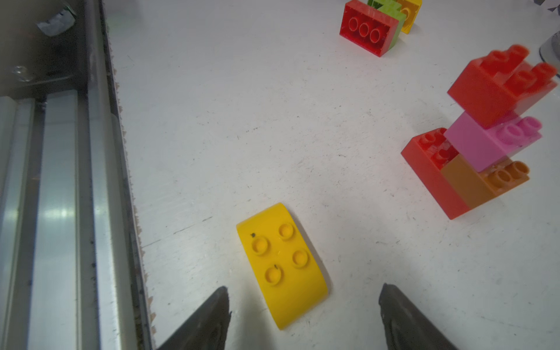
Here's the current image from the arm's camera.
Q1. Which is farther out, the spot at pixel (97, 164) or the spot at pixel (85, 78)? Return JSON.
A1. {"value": "spot at pixel (85, 78)"}

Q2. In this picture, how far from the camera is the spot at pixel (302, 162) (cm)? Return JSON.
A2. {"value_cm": 15.9}

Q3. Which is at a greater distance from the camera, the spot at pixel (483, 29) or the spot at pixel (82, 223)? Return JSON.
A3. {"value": "spot at pixel (483, 29)"}

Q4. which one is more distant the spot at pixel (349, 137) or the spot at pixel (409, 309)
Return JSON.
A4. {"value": "spot at pixel (349, 137)"}

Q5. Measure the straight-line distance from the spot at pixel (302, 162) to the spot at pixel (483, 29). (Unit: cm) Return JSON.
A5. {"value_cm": 38.4}

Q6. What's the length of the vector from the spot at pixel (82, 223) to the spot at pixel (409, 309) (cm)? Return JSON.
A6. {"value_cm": 18.7}

